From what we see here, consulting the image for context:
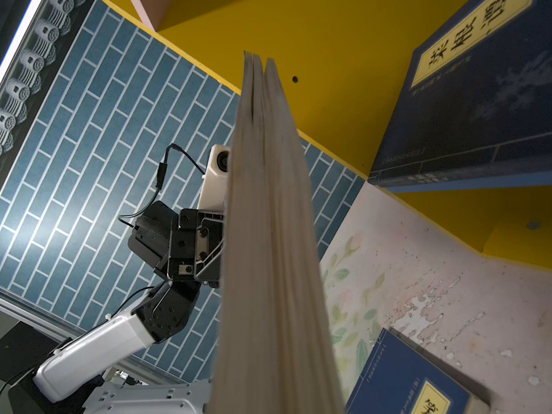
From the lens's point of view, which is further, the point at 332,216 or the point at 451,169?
the point at 332,216

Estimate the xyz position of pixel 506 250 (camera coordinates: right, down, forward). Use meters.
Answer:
(0.231, 0.041, 0.251)

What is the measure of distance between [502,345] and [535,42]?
22.6 centimetres

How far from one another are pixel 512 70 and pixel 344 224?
496 mm

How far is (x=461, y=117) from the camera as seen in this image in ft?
0.527

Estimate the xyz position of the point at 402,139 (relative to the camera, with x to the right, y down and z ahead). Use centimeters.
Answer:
(10.8, -5.4, 21.3)

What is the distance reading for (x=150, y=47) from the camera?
1.965 ft

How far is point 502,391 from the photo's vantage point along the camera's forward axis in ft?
0.666

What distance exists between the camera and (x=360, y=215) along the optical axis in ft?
1.880

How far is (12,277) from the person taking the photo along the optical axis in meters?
0.578

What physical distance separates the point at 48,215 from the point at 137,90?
0.393m

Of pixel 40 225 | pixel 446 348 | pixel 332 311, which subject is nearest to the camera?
pixel 446 348

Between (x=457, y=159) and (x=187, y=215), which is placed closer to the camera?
(x=457, y=159)

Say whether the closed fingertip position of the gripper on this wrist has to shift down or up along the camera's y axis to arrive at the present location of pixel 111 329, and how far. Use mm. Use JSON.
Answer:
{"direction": "down", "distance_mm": 89}

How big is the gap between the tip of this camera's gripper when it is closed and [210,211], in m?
0.154

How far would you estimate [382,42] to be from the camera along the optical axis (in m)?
0.244

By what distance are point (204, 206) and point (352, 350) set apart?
31.5 centimetres

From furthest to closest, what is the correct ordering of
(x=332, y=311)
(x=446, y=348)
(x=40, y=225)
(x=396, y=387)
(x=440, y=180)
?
(x=40, y=225)
(x=332, y=311)
(x=446, y=348)
(x=440, y=180)
(x=396, y=387)

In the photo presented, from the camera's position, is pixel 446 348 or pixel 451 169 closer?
pixel 451 169

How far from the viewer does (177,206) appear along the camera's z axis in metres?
0.626

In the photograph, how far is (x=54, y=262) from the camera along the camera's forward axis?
23.22 inches

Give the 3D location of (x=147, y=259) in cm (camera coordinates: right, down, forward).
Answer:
(-15.9, 6.1, 27.5)

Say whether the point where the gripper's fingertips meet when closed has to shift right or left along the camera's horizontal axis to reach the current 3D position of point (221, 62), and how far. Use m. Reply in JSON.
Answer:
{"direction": "left", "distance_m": 0.044}

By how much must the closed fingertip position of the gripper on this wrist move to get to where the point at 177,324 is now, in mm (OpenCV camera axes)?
(-115, 83, 185)

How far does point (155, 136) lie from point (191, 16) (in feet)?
1.529

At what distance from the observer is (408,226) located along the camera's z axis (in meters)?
0.406

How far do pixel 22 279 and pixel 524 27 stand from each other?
97.7cm
